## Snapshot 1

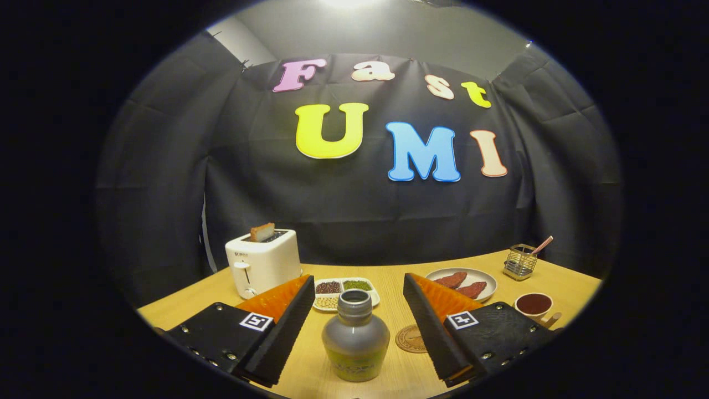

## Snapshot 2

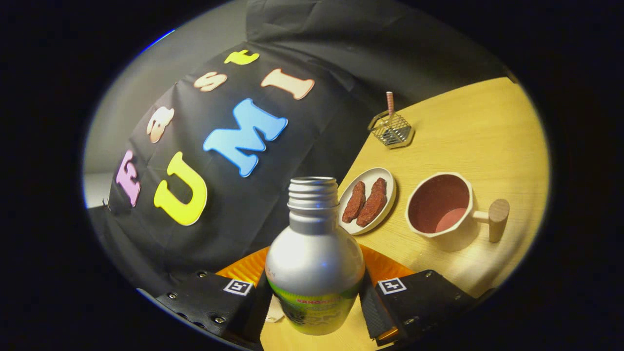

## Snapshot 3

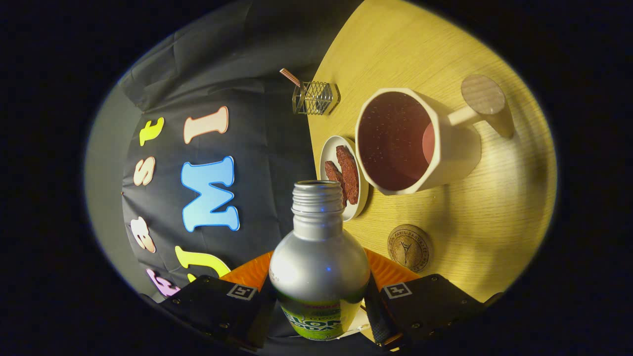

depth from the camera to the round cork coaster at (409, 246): 19.0 centimetres.
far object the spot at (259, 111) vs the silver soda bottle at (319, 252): The spot at (259, 111).
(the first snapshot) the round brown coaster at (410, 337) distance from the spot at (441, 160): 71.1 centimetres.
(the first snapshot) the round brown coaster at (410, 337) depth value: 18.5 centimetres.
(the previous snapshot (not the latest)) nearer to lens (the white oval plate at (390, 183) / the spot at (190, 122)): The white oval plate at (390, 183).
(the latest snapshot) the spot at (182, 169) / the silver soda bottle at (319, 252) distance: 78.0 centimetres.
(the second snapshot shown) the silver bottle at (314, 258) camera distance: 7.8 centimetres.
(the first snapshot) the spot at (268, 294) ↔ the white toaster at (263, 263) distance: 24.4 centimetres.
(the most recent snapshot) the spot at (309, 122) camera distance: 61.7 centimetres.
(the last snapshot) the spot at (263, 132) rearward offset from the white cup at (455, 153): 56.7 centimetres.
